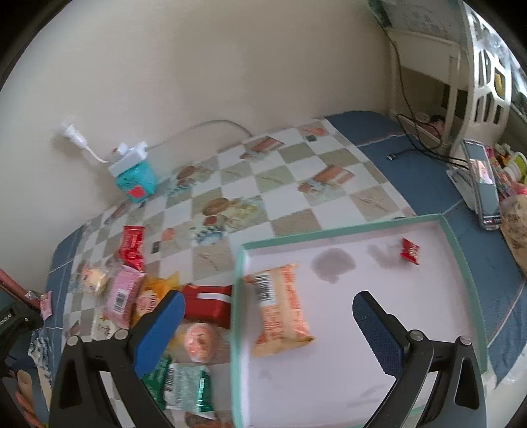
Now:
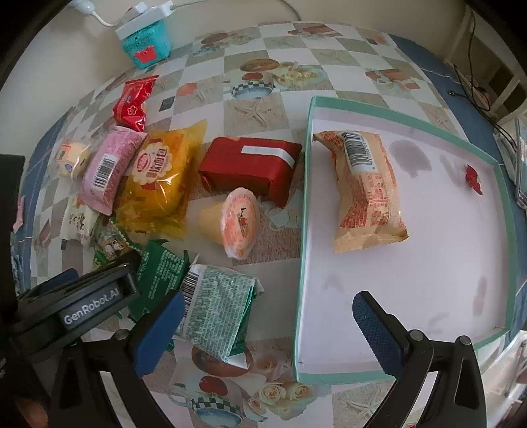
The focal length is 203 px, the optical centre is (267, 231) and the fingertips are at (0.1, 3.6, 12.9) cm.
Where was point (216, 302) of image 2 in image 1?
[186, 381]
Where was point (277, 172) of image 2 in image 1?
[219, 310]
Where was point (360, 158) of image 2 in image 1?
[263, 296]
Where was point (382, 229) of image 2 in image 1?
[285, 340]
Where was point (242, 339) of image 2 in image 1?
[207, 402]
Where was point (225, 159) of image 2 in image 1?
[189, 302]
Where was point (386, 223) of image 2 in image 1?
[285, 337]
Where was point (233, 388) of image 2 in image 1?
out of view
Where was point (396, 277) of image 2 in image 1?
[315, 367]
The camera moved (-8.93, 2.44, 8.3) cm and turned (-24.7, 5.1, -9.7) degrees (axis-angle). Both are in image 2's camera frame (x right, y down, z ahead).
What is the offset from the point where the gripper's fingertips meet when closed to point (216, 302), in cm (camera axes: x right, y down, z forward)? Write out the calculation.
Match in image 1: (186, 381)
Lens distortion: too large to triangulate
Depth by eye ≈ 12.6 cm
Right of the camera ≈ -3.4 cm
Down from the camera ≈ 4.7 cm
From the fingertips = (right, down, depth) - fingertips = (-3.4, 4.7, 12.6) - (0.1, 3.6, 12.9) = (-3.5, 1.1, -0.3) cm
Between the fingers? maybe
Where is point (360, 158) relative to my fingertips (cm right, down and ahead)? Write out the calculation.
Match in image 1: (263, 296)
Lens distortion: too large to triangulate
Depth by eye ≈ 12.2 cm
Right of the camera ≈ 6.4 cm
Down from the camera ≈ -5.1 cm
From the fingertips = (right, down, depth) - fingertips = (6.4, -5.1, 12.2) - (0.1, 3.6, 12.9) = (6.3, -8.7, -0.7) cm
Between the fingers? no
